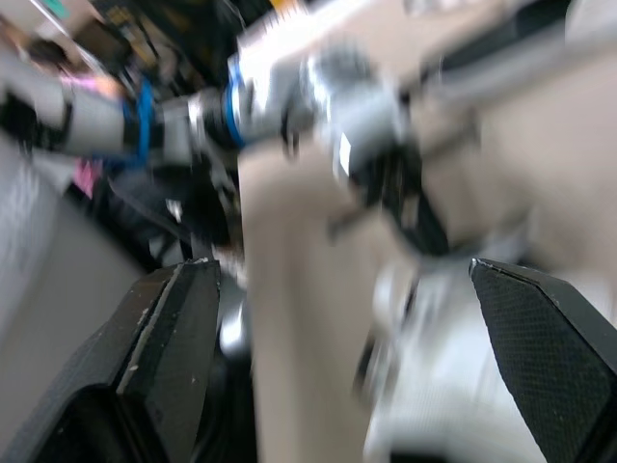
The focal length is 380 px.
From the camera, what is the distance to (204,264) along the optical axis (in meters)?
0.09

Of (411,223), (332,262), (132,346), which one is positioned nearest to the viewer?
(132,346)

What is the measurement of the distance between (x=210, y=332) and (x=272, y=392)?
0.21m

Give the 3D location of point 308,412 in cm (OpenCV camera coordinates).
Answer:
(-0.2, 12.2, 25.8)

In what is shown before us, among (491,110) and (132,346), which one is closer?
(132,346)

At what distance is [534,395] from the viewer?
0.249 ft

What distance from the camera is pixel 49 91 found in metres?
0.30

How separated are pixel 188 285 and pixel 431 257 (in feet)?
0.65

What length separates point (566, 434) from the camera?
0.07 meters

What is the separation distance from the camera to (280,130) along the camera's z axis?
0.33 metres

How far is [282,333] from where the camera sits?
30.9cm

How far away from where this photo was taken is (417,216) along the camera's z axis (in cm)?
24.0

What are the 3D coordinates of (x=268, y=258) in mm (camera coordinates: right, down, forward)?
(-42, 25, 381)

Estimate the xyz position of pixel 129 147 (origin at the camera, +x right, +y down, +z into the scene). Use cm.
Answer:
(-17.2, -8.2, 35.7)

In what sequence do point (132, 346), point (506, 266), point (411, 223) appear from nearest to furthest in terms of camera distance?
point (132, 346)
point (506, 266)
point (411, 223)

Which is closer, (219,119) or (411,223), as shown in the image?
(411,223)

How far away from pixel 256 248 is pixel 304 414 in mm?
189

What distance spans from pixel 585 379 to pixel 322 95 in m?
0.23

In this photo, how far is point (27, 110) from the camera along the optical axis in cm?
28.6

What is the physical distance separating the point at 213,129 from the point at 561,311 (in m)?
0.33

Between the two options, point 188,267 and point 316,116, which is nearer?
point 188,267

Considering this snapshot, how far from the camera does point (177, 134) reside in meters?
0.37

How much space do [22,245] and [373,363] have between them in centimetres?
24.3
